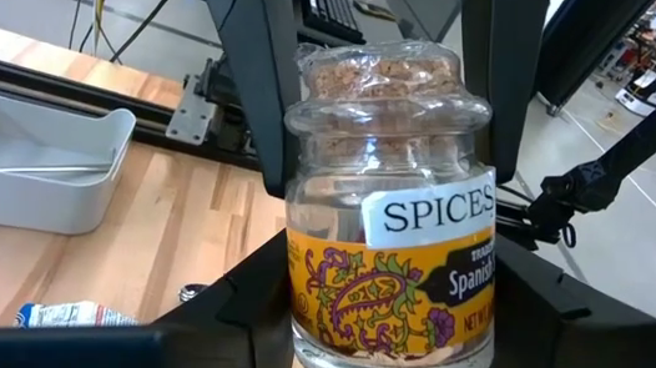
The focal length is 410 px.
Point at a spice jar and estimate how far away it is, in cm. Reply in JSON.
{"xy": [392, 192], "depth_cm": 6.1}
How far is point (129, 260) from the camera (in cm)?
42.3
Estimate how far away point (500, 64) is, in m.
0.078
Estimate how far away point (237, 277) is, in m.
0.074
